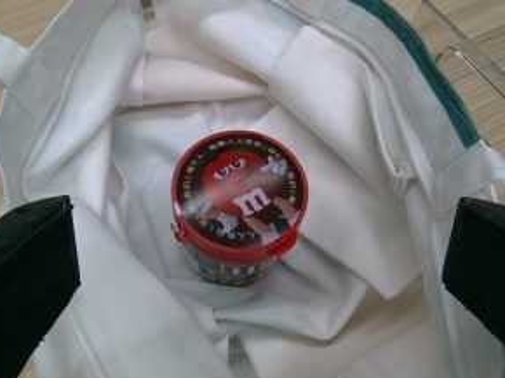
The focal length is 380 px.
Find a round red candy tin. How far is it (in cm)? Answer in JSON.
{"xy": [239, 183], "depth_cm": 17.3}
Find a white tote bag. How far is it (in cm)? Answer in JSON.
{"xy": [345, 340], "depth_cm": 21.2}
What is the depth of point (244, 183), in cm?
17.3
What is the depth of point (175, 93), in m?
0.27
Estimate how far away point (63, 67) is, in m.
0.21
